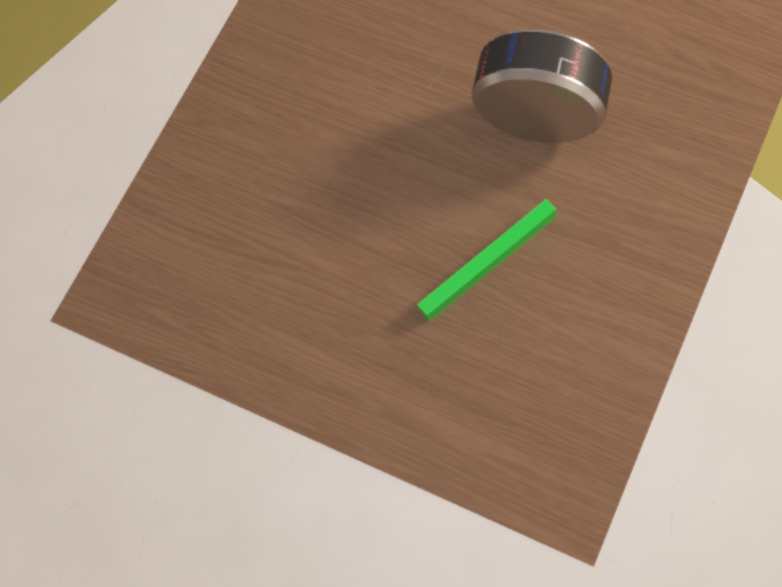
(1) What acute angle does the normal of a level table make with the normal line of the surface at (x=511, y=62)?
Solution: 24 degrees.
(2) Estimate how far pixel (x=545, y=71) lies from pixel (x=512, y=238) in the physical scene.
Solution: 10.6 cm.
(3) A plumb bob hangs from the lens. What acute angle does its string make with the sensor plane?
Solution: 70 degrees.
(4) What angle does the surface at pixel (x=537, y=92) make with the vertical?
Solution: 0 degrees.
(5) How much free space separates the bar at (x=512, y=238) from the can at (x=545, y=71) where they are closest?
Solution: 4.4 cm.
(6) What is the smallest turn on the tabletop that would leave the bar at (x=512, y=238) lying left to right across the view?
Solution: 39 degrees.
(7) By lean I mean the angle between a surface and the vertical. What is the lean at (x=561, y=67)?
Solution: 72 degrees.
